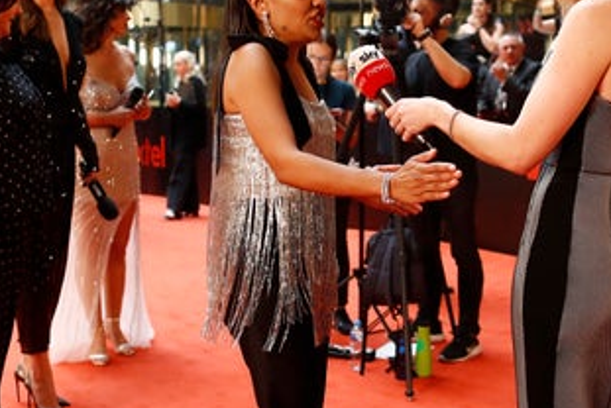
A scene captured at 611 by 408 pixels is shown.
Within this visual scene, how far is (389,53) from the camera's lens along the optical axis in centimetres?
398

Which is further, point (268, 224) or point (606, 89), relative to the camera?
point (268, 224)

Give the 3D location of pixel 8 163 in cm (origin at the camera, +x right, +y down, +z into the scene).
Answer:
(-95, -13, 338)

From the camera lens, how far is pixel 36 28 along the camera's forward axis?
12.6 feet

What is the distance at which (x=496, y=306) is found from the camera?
6044 mm

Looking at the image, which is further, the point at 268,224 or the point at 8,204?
the point at 8,204

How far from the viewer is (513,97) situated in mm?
5812

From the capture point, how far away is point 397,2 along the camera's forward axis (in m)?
3.69

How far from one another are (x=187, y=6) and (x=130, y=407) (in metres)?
14.2

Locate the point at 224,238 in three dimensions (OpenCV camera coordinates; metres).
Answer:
(-0.18, 0.08, 2.32)

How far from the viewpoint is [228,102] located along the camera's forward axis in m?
2.23

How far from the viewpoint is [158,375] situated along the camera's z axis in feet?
15.3

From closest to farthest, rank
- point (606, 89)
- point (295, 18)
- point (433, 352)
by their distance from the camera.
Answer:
1. point (606, 89)
2. point (295, 18)
3. point (433, 352)

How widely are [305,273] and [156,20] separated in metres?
16.1

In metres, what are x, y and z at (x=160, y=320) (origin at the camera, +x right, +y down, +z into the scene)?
(-0.82, 0.66, 5.75)

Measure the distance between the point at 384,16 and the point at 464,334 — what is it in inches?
71.8

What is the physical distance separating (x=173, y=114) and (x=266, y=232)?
27.2ft

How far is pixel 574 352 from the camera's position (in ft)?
6.41

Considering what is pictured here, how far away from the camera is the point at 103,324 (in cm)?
490

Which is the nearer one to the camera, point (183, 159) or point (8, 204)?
point (8, 204)

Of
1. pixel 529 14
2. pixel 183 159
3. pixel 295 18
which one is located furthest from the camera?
pixel 529 14

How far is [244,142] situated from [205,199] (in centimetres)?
875

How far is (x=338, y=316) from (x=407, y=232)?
2.16ft
